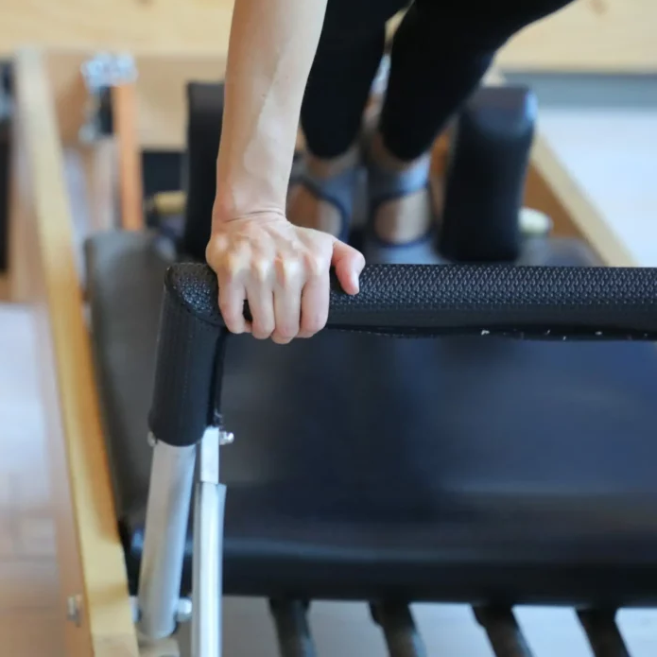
| true width of the metal support rod at 164,540 | 0.1 feet |
